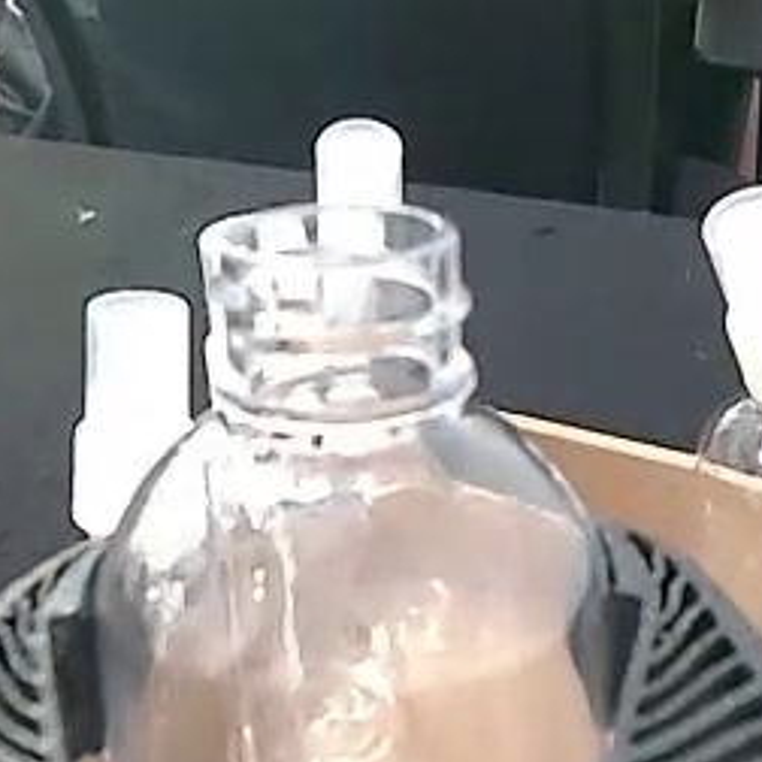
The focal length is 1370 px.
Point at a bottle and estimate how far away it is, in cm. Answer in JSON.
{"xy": [355, 660], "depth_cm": 11.1}
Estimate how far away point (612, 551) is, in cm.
12.1
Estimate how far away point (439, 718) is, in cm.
11.1
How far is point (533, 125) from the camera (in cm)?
83.5
